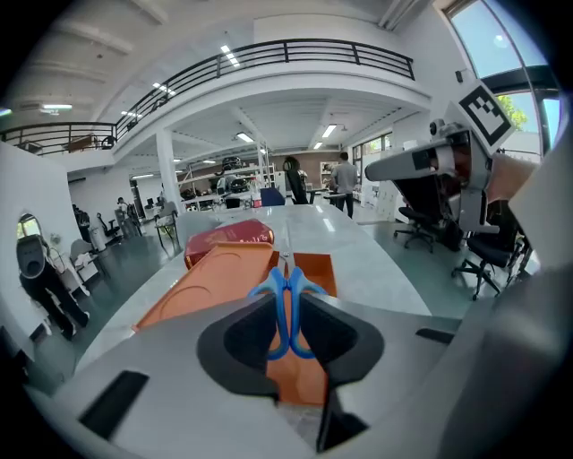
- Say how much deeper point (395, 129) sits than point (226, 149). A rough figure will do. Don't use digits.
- forty-six centimetres
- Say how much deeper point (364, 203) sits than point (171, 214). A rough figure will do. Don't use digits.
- two hundred fifty-one centimetres
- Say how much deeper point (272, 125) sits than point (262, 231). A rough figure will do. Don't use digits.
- three hundred two centimetres
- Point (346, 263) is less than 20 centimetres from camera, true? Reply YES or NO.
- NO
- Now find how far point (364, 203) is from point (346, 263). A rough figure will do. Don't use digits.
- five hundred eleven centimetres
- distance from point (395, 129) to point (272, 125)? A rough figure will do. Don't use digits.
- three hundred forty-five centimetres
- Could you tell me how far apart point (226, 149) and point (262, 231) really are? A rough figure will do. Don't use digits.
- two hundred thirty-four centimetres
